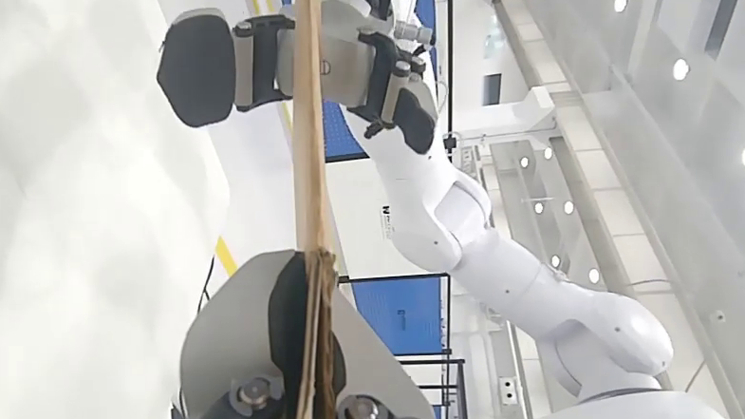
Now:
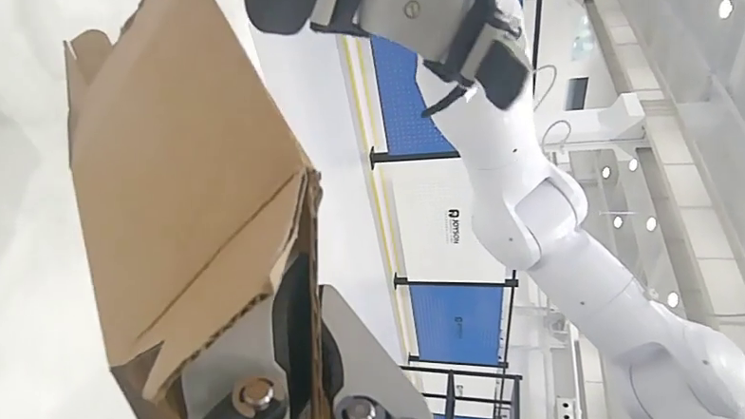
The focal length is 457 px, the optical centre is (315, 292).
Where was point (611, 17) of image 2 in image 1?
[518, 16]
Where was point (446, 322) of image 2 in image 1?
[390, 316]
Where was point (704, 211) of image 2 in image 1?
[615, 191]
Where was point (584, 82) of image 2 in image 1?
[497, 78]
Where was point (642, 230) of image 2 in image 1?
[562, 213]
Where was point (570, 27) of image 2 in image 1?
[481, 26]
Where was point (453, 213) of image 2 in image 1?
[386, 210]
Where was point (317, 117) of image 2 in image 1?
[247, 123]
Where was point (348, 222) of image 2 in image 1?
[287, 226]
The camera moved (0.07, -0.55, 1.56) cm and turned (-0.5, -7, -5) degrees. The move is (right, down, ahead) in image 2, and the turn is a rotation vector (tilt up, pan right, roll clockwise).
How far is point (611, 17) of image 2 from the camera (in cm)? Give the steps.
In image 1: (518, 16)
Lens distortion: too large to triangulate
Depth by eye ≈ 552.7 cm
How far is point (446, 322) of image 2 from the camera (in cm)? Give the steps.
In image 1: (390, 316)
Lens distortion: small
Without the rotation = (390, 316) rotated by (0.5, 7, 5) degrees = (446, 322)
Parallax in x = 446 − 446 = 0 px, too small to triangulate
Depth by eye ≈ 415.3 cm
